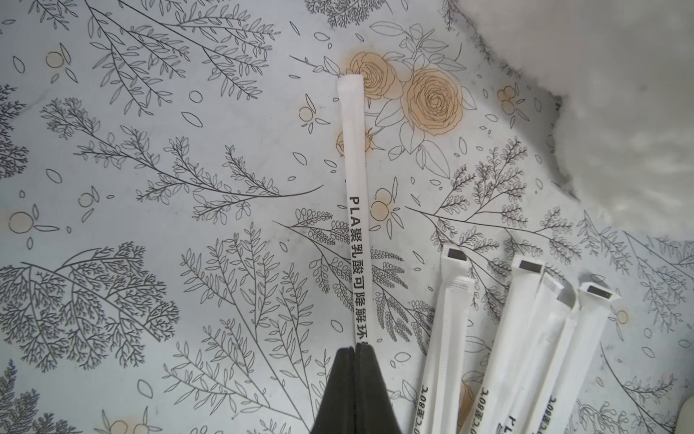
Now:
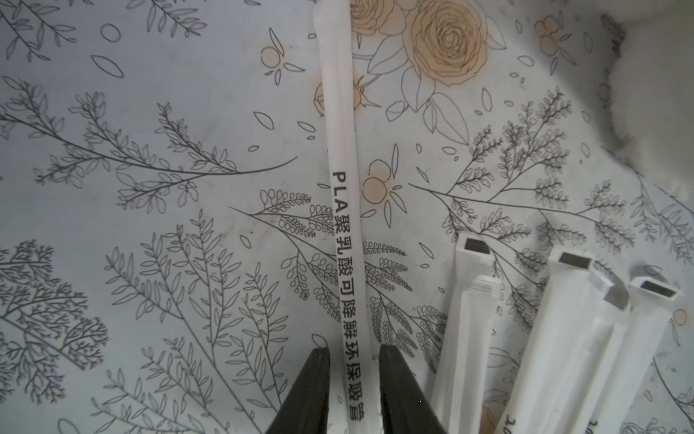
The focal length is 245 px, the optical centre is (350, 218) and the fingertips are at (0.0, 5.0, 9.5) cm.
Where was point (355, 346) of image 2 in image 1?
[364, 328]
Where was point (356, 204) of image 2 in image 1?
[366, 221]
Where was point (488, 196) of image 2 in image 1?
[465, 217]
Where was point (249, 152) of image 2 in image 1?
[288, 181]
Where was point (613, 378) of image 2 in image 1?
[567, 363]
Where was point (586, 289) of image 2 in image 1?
[541, 290]
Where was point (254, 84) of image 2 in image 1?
[294, 132]
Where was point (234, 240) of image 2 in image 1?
[275, 246]
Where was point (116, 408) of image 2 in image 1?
[181, 372]
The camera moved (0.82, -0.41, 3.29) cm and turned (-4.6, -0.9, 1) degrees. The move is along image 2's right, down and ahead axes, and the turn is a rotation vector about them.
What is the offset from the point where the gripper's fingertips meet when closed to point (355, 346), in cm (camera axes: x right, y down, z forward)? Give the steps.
Same point in image 1: (364, 328)
Lens distortion: small
With the camera's turn undone = (364, 328) rotated by (4.6, 0.9, -1) degrees = (369, 305)
Parallax in y = 305 - 346 = -41 px
Pixels from centre = 305 - 218 = 87 px
Depth = (focal length * move down - pixels from centre * move ahead) / parallax = (245 * (-0.41) - 87 * 3.29) / (-41) = (-100.45 - 286.23) / (-41) = -386.68 / (-41) = 9.4 cm
Right of the camera ~ 0.2 cm
Down from the camera ~ 4.6 cm
Offset = (right, down, depth) - fingertips = (0.2, 4.6, 9.4) - (0.0, 5.0, 9.5) = (0.2, -0.4, -0.1) cm
Between the fingers? yes
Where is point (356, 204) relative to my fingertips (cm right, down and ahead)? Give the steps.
Same point in image 1: (366, 221)
Lens distortion: small
With the camera's turn undone = (366, 221) rotated by (4.6, 0.9, -1) degrees = (370, 201)
Parallax in x = 370 - 356 = 14 px
Pixels from centre = 370 - 350 = 20 px
Depth = (focal length * move right - pixels from centre * move ahead) / parallax = (245 * 0.82 - 20 * 3.29) / 14 = (200.9 - 65.8) / 14 = 135.1 / 14 = 9.7 cm
Right of the camera = (x - centre x) * depth / focal length = (356 - 350) * 9.7 / 245 = 0.2 cm
Down from the camera = (y - centre y) * depth / focal length = (204 - 218) * 9.7 / 245 = -0.6 cm
Offset = (right, down, depth) - fingertips = (0.2, -0.6, 9.7) - (0.0, 5.0, 9.5) = (0.2, -5.6, 0.2) cm
Between the fingers? no
